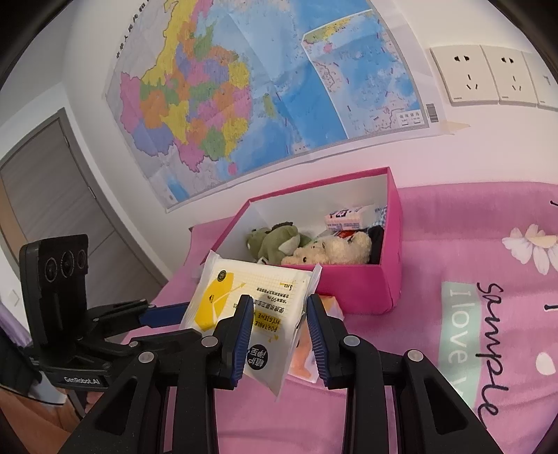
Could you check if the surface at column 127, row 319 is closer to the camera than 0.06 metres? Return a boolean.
false
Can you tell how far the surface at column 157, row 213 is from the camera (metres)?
0.884 metres
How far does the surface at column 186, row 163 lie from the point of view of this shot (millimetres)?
531 millimetres
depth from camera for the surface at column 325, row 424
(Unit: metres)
0.150 metres
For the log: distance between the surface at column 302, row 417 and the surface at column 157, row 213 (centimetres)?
99.0 centimetres
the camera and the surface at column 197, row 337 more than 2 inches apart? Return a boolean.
true
